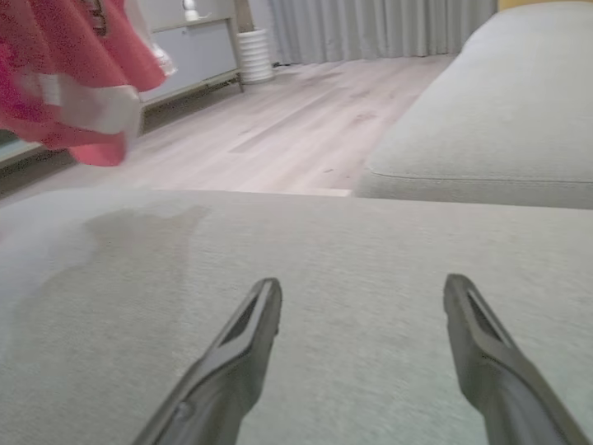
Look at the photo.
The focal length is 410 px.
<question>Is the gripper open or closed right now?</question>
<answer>The gripper is open, with a wide gap between its two fingers.</answer>
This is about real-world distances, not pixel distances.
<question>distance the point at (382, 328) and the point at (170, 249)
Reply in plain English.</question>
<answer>I'd say 193 mm.</answer>
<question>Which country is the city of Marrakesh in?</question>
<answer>Marrakesh is in Morocco.</answer>
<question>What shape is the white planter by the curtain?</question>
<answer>It is roughly cylindrical, with ridges running around it.</answer>
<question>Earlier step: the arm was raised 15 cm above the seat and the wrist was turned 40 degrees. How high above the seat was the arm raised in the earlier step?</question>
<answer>The arm was raised 15 cm above the seat.</answer>
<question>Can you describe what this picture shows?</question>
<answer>A gripper is held over a grey fabric surface in a living room, with a pink and white cloth item at the upper left and a cabinet, wood-look floor and curtains further back.</answer>
